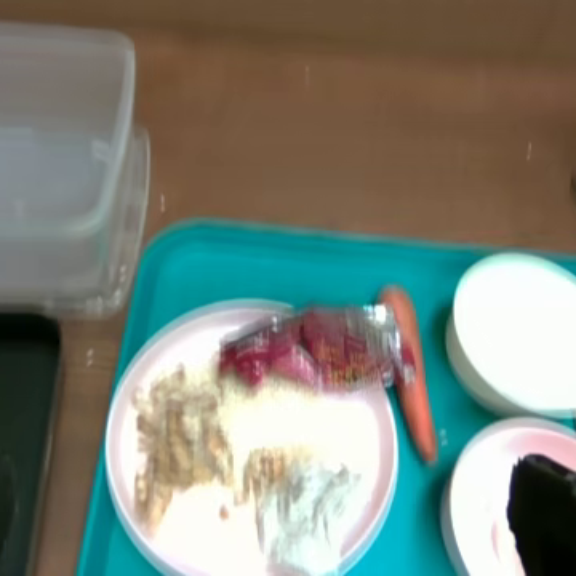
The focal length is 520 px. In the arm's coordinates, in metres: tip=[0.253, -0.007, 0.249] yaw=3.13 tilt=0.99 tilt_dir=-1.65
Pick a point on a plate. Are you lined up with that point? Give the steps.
Plate: pixel (200, 543)
Spot straight below the gripper: (219, 555)
Offset right in the picture ≈ -0.011 m
Offset up in the picture ≈ 0.007 m
Picture right, in the arm's axes = (cos(yaw), sin(yaw)) = (cos(3.13), sin(3.13)) = (-1.000, 0.012)
Picture up, in the arm's axes = (-sin(yaw), cos(yaw)) = (-0.012, -1.000)
Move = offset right * picture right + offset up * picture up = -0.011 * (-1.000, 0.012) + 0.007 * (-0.012, -1.000) = (0.011, -0.007) m
Goal = tip + move = (0.253, -0.007) + (0.011, -0.007) = (0.264, -0.014) m
Length of the move = sqrt(0.011^2 + (-0.007)^2) = 0.013 m
Lined up (within 0.02 m)? 0.013 < 0.02, so yes
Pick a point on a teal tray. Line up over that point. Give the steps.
Teal tray: pixel (215, 261)
Spot straight below the gripper: (219, 555)
Offset right in the picture ≈ -0.013 m
Offset up in the picture ≈ 0.211 m
Picture right, in the arm's axes = (cos(yaw), sin(yaw)) = (cos(3.13), sin(3.13)) = (-1.000, 0.012)
Picture up, in the arm's axes = (-sin(yaw), cos(yaw)) = (-0.012, -1.000)
Move = offset right * picture right + offset up * picture up = -0.013 * (-1.000, 0.012) + 0.211 * (-0.012, -1.000) = (0.010, -0.211) m
Goal = tip + move = (0.253, -0.007) + (0.010, -0.211) = (0.263, -0.218) m
Length of the move = sqrt(0.010^2 + (-0.211)^2) = 0.211 m
Lined up to begin with (within 0.02 m)? 0.211 >= 0.02, so no
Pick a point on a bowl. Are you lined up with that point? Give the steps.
Bowl: pixel (535, 343)
Spot straight below the gripper: (219, 555)
Offset right in the picture ≈ 0.211 m
Offset up in the picture ≈ 0.131 m
Picture right, in the arm's axes = (cos(yaw), sin(yaw)) = (cos(3.13), sin(3.13)) = (-1.000, 0.012)
Picture up, in the arm's axes = (-sin(yaw), cos(yaw)) = (-0.012, -1.000)
Move = offset right * picture right + offset up * picture up = 0.211 * (-1.000, 0.012) + 0.131 * (-0.012, -1.000) = (-0.213, -0.128) m
Goal = tip + move = (0.253, -0.007) + (-0.213, -0.128) = (0.040, -0.135) m
Length of the move = sqrt((-0.213)^2 + (-0.128)^2) = 0.249 m
Lined up (within 0.02 m)? 0.249 >= 0.02, so no
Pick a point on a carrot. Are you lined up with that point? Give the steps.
Carrot: pixel (413, 397)
Spot straight below the gripper: (219, 555)
Offset right in the picture ≈ 0.128 m
Offset up in the picture ≈ 0.098 m
Picture right, in the arm's axes = (cos(yaw), sin(yaw)) = (cos(3.13), sin(3.13)) = (-1.000, 0.012)
Picture up, in the arm's axes = (-sin(yaw), cos(yaw)) = (-0.012, -1.000)
Move = offset right * picture right + offset up * picture up = 0.128 * (-1.000, 0.012) + 0.098 * (-0.012, -1.000) = (-0.129, -0.096) m
Goal = tip + move = (0.253, -0.007) + (-0.129, -0.096) = (0.124, -0.103) m
Length of the move = sqrt((-0.129)^2 + (-0.096)^2) = 0.161 m
Lined up (within 0.02 m)? 0.161 >= 0.02, so no
